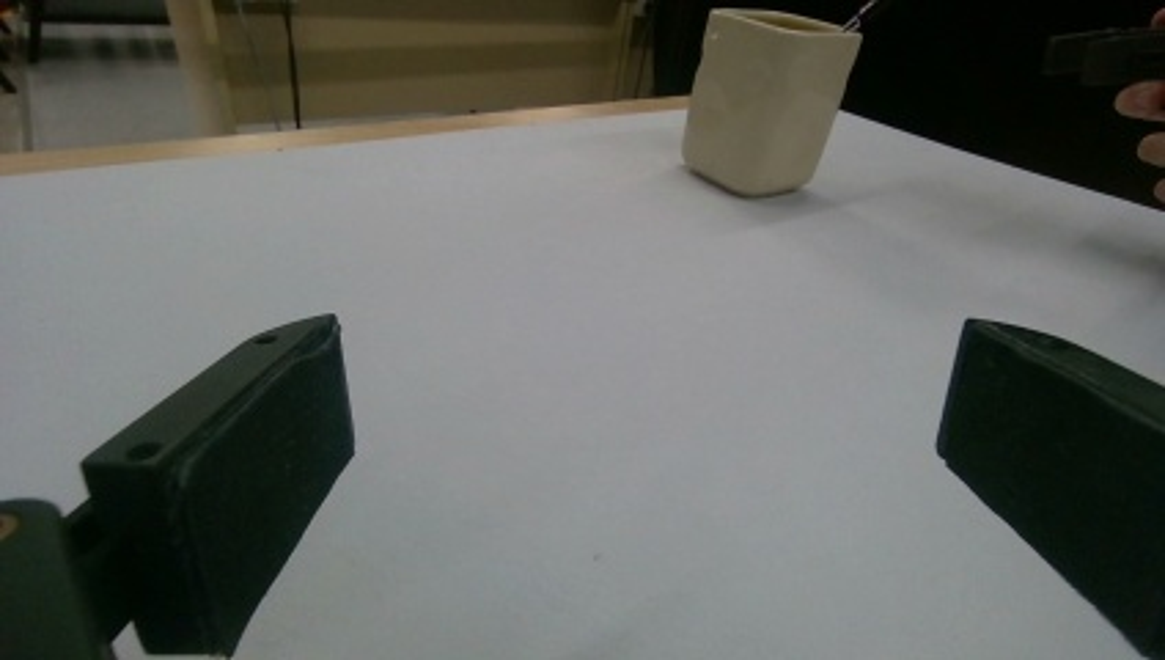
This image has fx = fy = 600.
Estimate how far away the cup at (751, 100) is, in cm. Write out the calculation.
Actual size ≈ 9.7 cm
Edges: (693, 86), (832, 121)
Size in pixels = √((832 - 693)² + (121 - 86)²) = 143 px
Depth = focal length · actual size / size in pixels = 600 · 9.7 / 143 = 40.7 cm
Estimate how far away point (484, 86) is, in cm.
172.9
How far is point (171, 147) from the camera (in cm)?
41.9
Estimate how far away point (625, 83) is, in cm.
197.2
